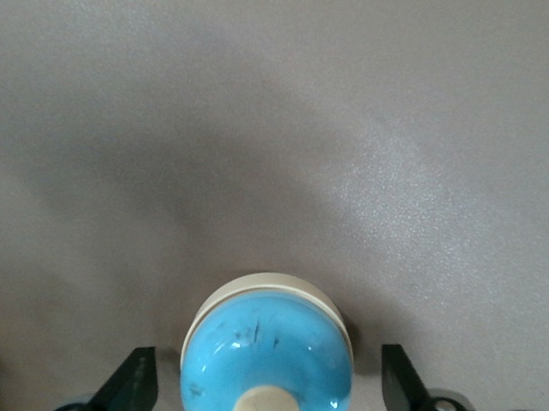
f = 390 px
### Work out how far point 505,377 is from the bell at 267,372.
Around 10.2 centimeters.

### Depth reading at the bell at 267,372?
Around 11.6 centimeters.

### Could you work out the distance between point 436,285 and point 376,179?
Around 4.7 centimeters.

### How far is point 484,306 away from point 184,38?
Around 15.2 centimeters.

